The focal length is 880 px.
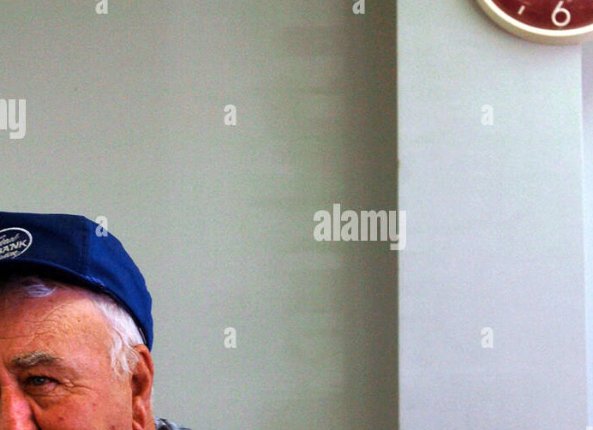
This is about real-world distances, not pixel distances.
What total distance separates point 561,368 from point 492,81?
809 mm

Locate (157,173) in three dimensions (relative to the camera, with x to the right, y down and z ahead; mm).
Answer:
(-415, -123, 2684)

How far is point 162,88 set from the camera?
2.73 meters

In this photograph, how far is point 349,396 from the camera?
2517mm

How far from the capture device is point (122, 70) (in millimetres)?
2750

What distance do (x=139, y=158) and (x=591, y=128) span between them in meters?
1.36

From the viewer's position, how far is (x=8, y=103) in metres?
2.77

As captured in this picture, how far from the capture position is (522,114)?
240 centimetres

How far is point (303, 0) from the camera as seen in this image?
271cm

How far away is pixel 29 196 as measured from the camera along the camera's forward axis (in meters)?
2.71

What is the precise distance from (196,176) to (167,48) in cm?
41

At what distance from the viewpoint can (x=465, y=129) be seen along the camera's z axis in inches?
94.7

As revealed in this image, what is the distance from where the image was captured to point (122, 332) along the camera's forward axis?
1.27 metres

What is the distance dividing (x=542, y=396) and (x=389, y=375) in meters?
0.45

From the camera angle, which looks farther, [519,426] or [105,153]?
[105,153]

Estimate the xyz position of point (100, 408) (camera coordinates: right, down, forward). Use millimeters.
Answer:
(-261, 259, 1184)

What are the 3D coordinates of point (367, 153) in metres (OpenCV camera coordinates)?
(0.21, -0.18, 2.62)

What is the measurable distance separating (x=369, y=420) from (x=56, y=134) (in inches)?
50.2

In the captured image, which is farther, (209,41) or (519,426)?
(209,41)

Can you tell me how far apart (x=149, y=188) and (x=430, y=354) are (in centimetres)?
98
